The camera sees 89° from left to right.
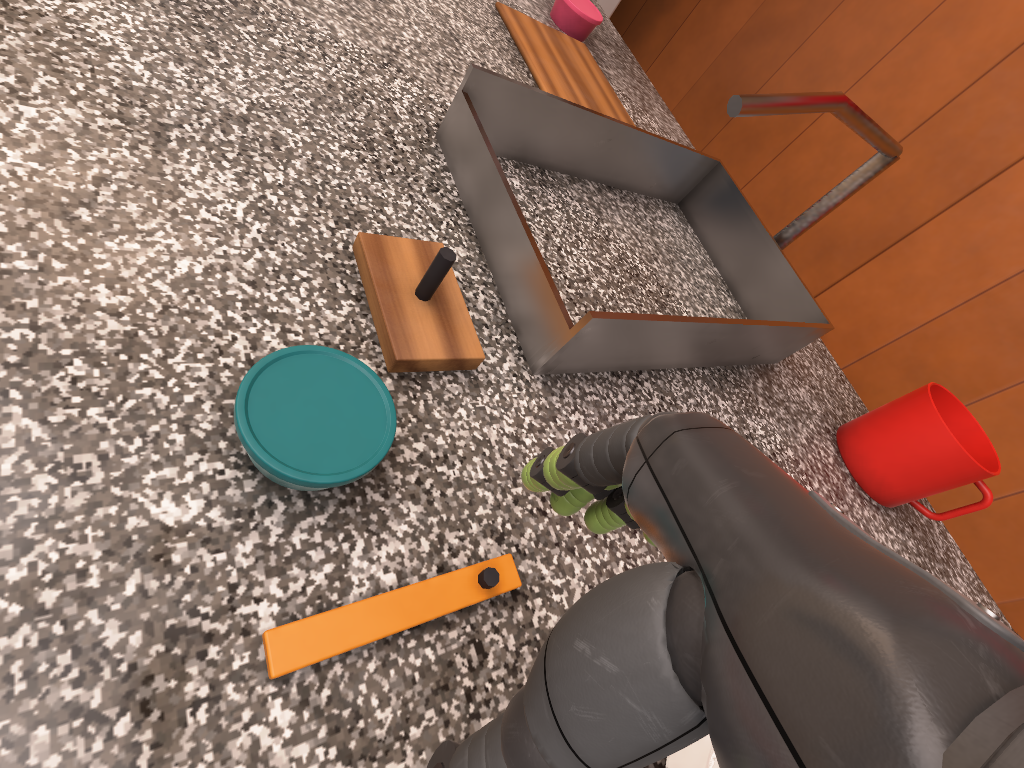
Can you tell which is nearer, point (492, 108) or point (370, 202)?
point (370, 202)

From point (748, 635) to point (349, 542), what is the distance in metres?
0.33

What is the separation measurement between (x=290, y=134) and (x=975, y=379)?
156.5 centimetres

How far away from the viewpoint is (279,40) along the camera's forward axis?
23.67 inches

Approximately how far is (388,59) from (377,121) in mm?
151

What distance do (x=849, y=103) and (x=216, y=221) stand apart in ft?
2.23

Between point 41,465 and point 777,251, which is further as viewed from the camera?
point 777,251

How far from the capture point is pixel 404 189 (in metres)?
0.58

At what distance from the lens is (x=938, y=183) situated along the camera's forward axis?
4.316 feet

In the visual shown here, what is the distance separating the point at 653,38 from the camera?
1.96 meters

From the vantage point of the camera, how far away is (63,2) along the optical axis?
1.531ft

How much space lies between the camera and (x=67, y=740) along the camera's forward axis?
246 millimetres

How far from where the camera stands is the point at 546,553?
0.44 metres

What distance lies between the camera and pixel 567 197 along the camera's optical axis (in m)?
0.77

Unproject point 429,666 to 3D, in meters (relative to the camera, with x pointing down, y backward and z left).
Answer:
(0.186, -0.345, 0.054)

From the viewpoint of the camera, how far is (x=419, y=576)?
37.2 cm

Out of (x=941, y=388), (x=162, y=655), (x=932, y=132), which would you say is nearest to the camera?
(x=162, y=655)

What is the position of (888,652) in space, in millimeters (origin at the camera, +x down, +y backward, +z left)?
(32, -62, -45)

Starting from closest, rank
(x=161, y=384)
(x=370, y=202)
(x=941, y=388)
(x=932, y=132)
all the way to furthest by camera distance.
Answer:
(x=161, y=384) < (x=370, y=202) < (x=941, y=388) < (x=932, y=132)

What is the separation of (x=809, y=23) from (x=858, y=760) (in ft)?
6.62

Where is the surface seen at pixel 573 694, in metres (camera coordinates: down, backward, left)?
(0.056, -0.095, -0.011)

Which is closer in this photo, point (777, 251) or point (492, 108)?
point (492, 108)

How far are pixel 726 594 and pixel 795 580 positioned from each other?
1.1cm
